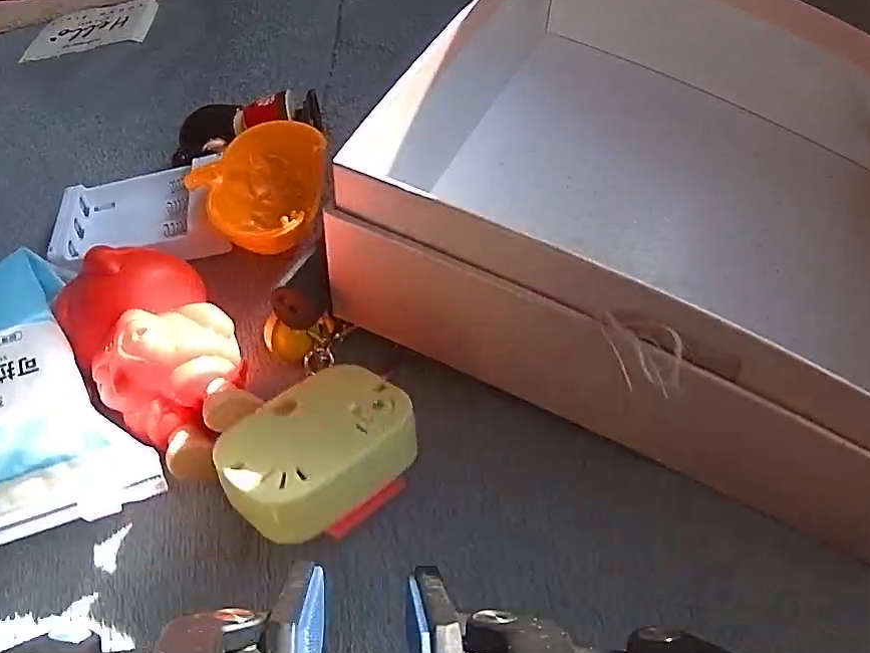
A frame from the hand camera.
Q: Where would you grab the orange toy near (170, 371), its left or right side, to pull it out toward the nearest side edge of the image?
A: left
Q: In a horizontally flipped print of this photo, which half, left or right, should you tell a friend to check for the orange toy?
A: right
